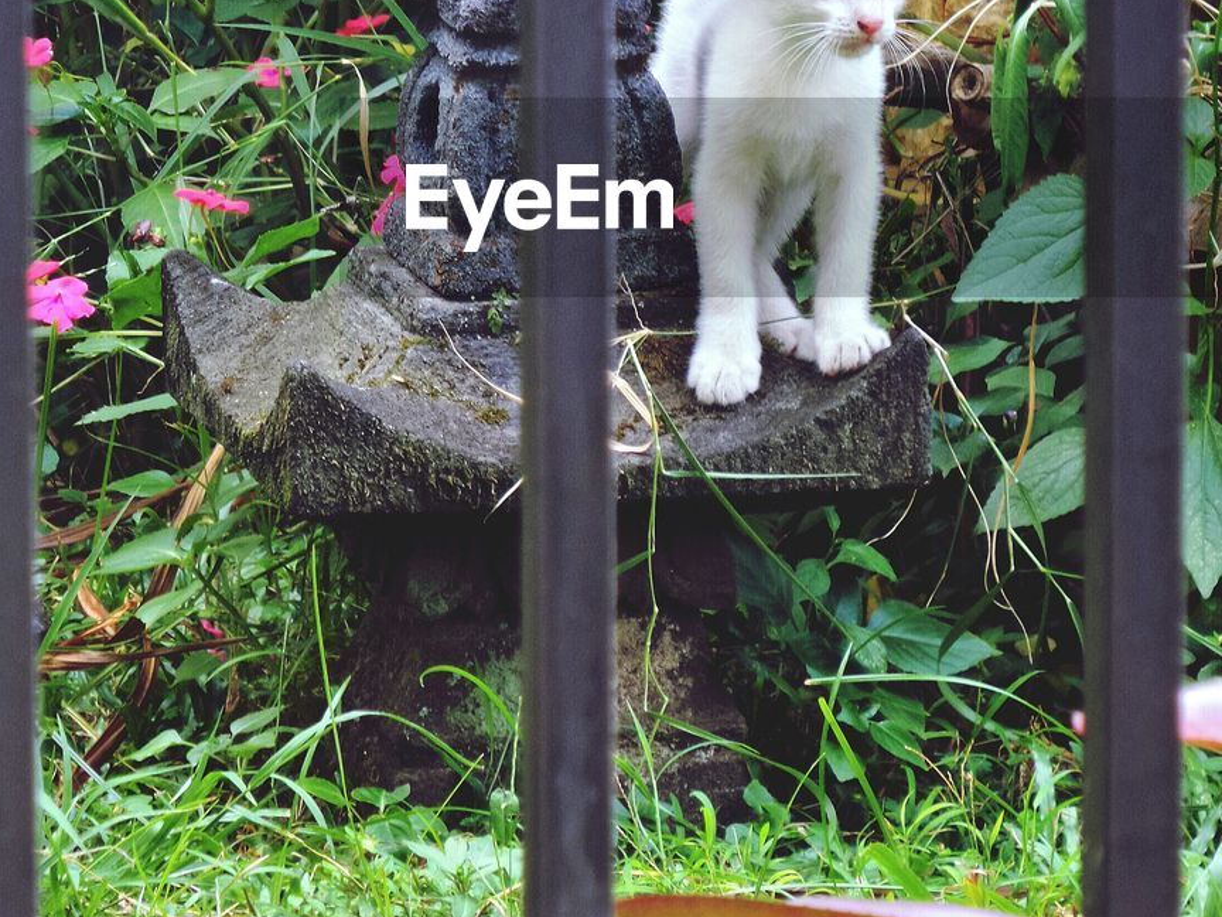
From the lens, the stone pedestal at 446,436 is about 1013 millimetres away.
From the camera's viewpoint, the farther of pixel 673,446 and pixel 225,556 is pixel 225,556.
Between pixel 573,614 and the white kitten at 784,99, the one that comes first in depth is pixel 573,614.
